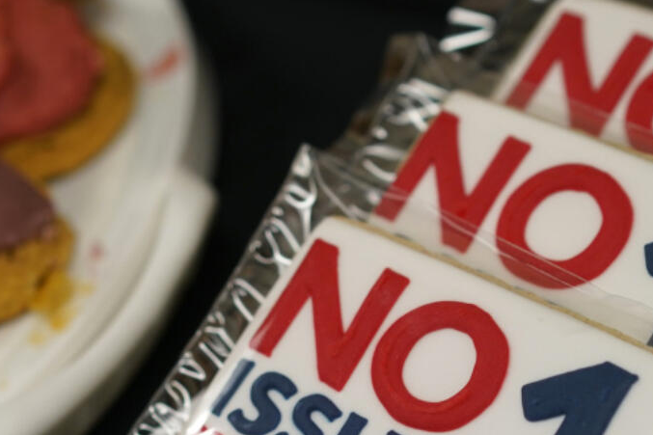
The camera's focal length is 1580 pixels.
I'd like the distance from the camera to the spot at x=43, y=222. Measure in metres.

around 0.365 metres

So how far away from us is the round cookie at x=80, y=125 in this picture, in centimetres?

around 39.5 centimetres

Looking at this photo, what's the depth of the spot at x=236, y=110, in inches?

around 16.8 inches

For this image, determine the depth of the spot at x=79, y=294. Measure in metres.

around 0.366 metres

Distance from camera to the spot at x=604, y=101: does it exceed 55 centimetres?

no

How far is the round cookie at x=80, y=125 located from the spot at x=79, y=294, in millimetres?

around 52 millimetres

